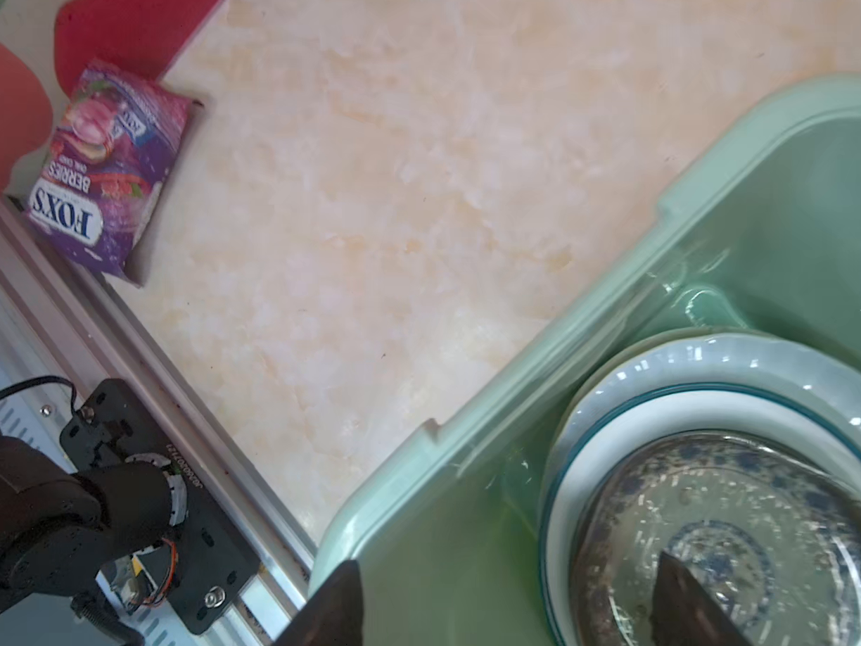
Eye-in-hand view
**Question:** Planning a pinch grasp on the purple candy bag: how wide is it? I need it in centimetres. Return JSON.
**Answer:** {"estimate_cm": 10.0}

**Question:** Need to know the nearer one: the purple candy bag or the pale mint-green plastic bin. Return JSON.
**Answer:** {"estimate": "pale mint-green plastic bin"}

